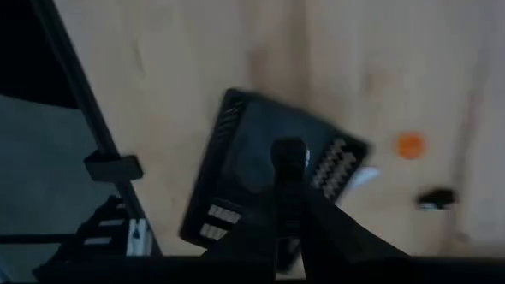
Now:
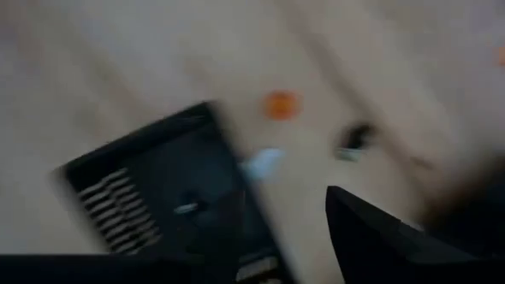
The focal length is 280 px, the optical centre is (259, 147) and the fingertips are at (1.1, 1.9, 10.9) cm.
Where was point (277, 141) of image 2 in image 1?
[384, 167]
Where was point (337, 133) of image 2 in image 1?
[427, 187]
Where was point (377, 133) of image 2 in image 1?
[453, 203]
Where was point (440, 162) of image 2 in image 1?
[474, 242]
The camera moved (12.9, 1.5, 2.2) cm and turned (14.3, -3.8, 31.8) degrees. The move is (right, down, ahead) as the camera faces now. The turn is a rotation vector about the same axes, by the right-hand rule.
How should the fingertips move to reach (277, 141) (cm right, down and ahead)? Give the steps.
In image 1: (384, 167)
Lens distortion: small
Corrected for the turn = (384, 167) rotated by (-14.3, 3.8, -31.8) degrees = (419, 158)
Disparity in x = 419 - 277 = 142 px
Pixels from centre = 419 - 259 = 160 px
Depth = (focal length * move right - pixels from centre * move ahead) / disparity = (280 * 12.9 - 160 * 2.2) / 142 = (3612 - 352) / 142 = 3260 / 142 = 23.0 cm
Right of the camera = (x - centre x) * depth / focal length = (277 - 259) * 23.0 / 280 = 1.5 cm
Down from the camera = (y - centre y) * depth / focal length = (141 - 147) * 23.0 / 280 = -0.5 cm
Offset = (right, down, depth) - fingertips = (1.5, -0.5, 23.0) - (1.1, 1.9, 10.9) = (0.4, -2.4, 12.1) cm
Between the fingers? no
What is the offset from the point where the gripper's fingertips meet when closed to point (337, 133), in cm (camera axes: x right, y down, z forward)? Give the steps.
In image 1: (427, 187)
Lens distortion: small
Corrected for the turn = (427, 187) rotated by (-14.3, 3.8, -31.8) degrees = (472, 152)
Disparity in x = 472 - 337 = 135 px
Pixels from centre = 472 - 259 = 213 px
Depth = (focal length * move right - pixels from centre * move ahead) / disparity = (280 * 12.9 - 213 * 2.2) / 135 = (3612 - 468.6) / 135 = 3143.4 / 135 = 23.3 cm
Right of the camera = (x - centre x) * depth / focal length = (337 - 259) * 23.3 / 280 = 6.5 cm
Down from the camera = (y - centre y) * depth / focal length = (133 - 147) * 23.3 / 280 = -1.2 cm
Offset = (right, down, depth) - fingertips = (6.5, -1.2, 23.3) - (1.1, 1.9, 10.9) = (5.4, -3.1, 12.4) cm
Between the fingers? no
